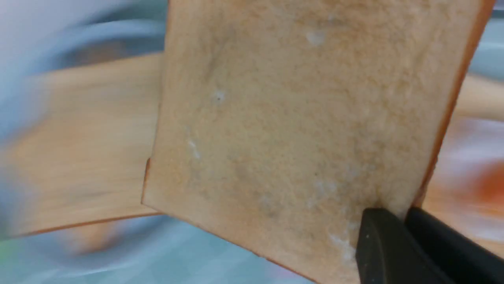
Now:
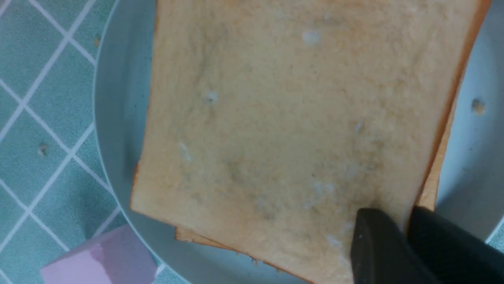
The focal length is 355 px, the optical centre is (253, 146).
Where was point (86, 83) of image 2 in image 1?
hidden
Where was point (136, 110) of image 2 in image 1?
hidden
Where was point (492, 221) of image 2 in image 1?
out of view
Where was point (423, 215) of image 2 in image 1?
on the gripper
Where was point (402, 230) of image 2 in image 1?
on the gripper
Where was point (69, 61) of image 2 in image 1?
hidden
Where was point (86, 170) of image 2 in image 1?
hidden
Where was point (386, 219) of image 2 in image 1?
on the gripper
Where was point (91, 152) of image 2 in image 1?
hidden
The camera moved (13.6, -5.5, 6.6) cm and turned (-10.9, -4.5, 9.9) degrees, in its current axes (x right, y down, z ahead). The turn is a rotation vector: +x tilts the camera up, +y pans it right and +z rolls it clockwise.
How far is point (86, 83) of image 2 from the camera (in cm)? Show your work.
Match in image 1: hidden, so can't triangulate
Estimated depth: about 19.0 cm
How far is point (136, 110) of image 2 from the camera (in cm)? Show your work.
Match in image 1: hidden, so can't triangulate
Estimated depth: about 18.1 cm
